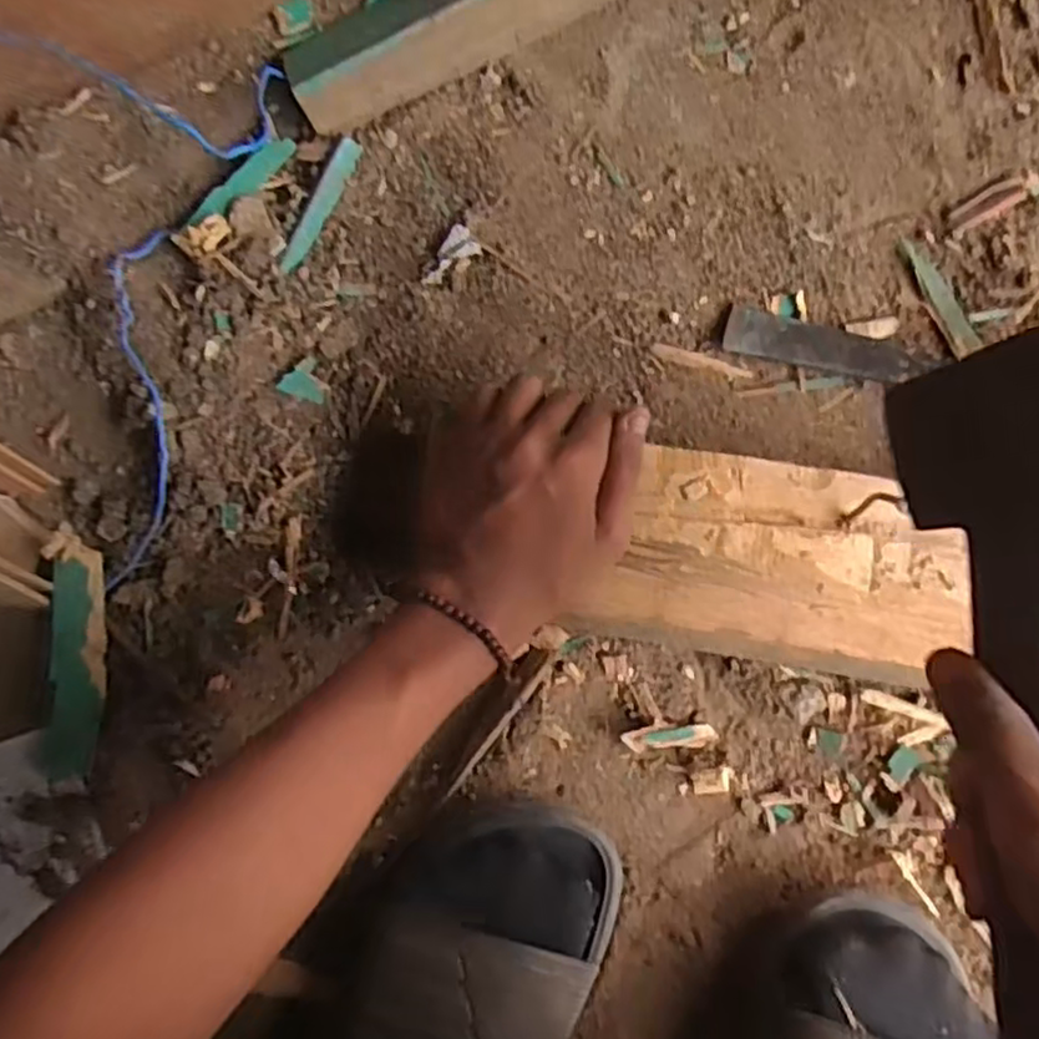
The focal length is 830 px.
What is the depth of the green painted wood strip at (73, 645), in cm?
43.2
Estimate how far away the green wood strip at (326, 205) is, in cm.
44.5
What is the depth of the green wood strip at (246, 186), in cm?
44.6
